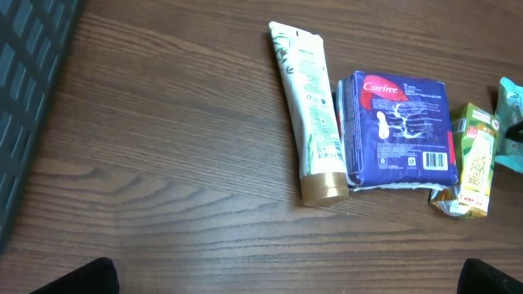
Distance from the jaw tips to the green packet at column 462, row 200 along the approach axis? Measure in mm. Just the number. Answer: 243
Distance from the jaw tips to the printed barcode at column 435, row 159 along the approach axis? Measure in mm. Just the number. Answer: 245
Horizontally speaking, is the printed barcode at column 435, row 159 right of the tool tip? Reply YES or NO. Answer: YES.
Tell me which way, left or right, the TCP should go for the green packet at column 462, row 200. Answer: right
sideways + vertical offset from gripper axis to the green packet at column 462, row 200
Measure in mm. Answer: 206 right, then 131 down
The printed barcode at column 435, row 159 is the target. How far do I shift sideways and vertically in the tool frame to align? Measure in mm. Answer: 166 right, then 80 down
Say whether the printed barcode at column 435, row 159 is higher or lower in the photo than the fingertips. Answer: Higher.
